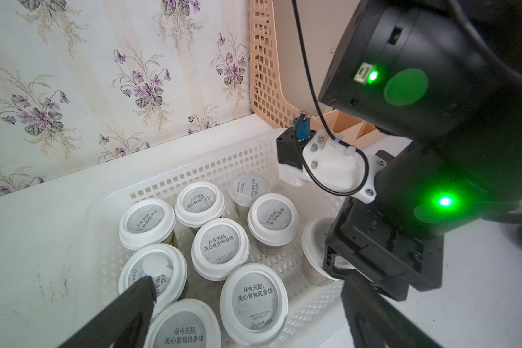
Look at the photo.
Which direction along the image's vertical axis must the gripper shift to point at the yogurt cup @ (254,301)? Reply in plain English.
It has to go down to point at the yogurt cup @ (254,301).
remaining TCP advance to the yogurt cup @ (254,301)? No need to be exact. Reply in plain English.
About 6 centimeters.
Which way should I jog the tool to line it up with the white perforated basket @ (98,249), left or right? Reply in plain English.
I'm going with left.
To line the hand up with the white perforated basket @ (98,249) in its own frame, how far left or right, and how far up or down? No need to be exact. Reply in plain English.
In the gripper's frame, pointing the fingers straight at the white perforated basket @ (98,249) calls for a shift of 17 centimeters to the left and 9 centimeters down.
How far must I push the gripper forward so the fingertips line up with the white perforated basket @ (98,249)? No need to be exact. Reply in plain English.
10 centimeters more.
